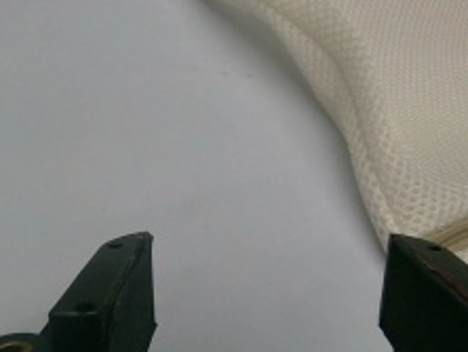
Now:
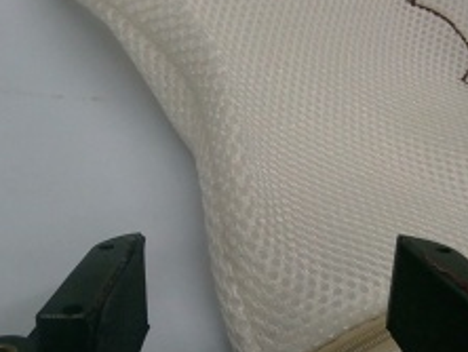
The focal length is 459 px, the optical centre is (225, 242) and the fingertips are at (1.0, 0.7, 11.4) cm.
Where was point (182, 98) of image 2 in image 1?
[327, 71]
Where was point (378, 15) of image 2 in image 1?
[459, 22]
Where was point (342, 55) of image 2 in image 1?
[431, 50]
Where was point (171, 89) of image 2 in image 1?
[318, 65]
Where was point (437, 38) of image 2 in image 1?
out of view
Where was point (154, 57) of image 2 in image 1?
[304, 42]
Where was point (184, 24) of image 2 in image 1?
[331, 16]
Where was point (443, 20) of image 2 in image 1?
out of view
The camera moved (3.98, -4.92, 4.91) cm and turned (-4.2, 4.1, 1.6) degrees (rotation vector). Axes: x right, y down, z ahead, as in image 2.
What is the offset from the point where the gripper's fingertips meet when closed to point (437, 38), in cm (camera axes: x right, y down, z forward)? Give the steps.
Same point in image 1: out of view, so can't triangulate
Depth ≈ 23.1 cm
Right of the camera ≈ 10.8 cm
Down from the camera ≈ -10.4 cm
Offset = (right, down, depth) − fingertips = (10.8, -10.4, 23.1) − (1.0, 0.7, 11.4) = (9.8, -11.1, 11.7) cm
Would the fingertips close on that exact spot? no
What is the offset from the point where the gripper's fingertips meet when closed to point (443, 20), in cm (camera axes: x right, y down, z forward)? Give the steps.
Same point in image 1: out of view, so can't triangulate
Depth ≈ 23.6 cm
Right of the camera ≈ 11.3 cm
Down from the camera ≈ -11.6 cm
Offset = (right, down, depth) − fingertips = (11.3, -11.6, 23.6) − (1.0, 0.7, 11.4) = (10.3, -12.3, 12.2) cm
Would the fingertips close on that exact spot? no
